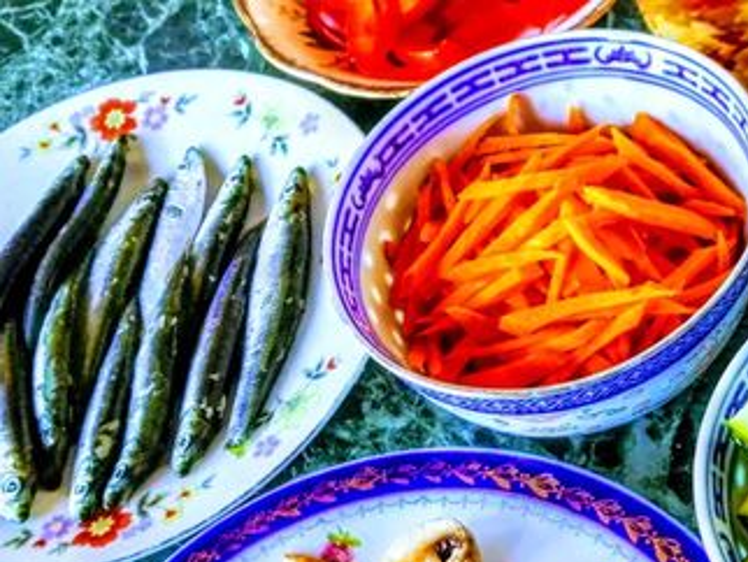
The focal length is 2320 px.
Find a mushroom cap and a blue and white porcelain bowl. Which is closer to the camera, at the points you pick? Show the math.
Mushroom cap: pixel (447, 551), depth ≈ 55.9 cm
Blue and white porcelain bowl: pixel (551, 91), depth ≈ 61.7 cm
Comparison: 55.9 < 61.7
Closer to the camera: mushroom cap
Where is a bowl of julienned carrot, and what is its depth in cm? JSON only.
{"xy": [556, 231], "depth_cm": 58.1}
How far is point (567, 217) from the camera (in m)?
0.581
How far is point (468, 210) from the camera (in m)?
0.597
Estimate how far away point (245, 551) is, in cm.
58.3
